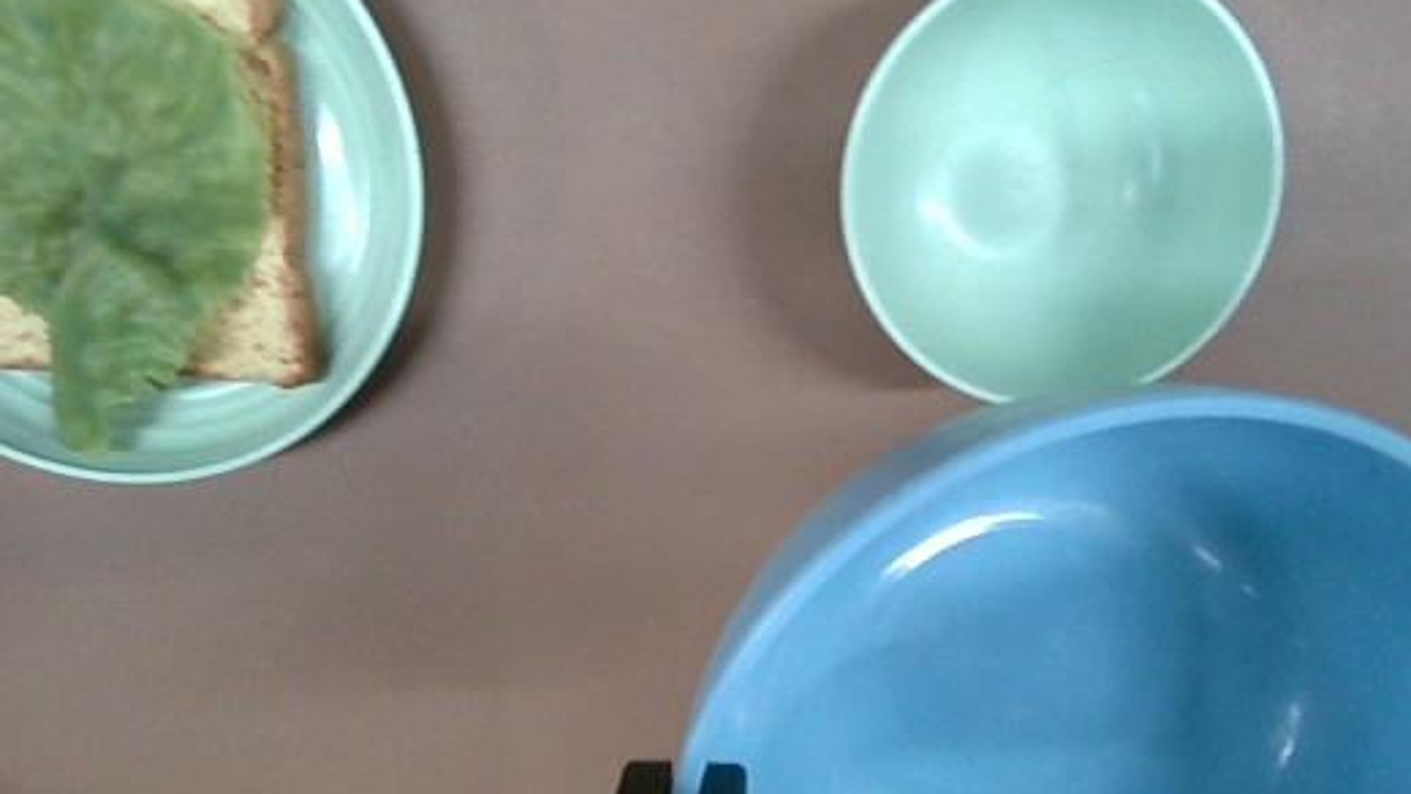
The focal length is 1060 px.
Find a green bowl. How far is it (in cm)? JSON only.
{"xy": [1061, 164], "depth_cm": 35.8}
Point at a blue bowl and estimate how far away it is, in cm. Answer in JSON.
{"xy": [1170, 683], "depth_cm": 19.6}
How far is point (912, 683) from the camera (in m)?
0.195
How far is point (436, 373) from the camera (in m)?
0.376
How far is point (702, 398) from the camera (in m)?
0.384
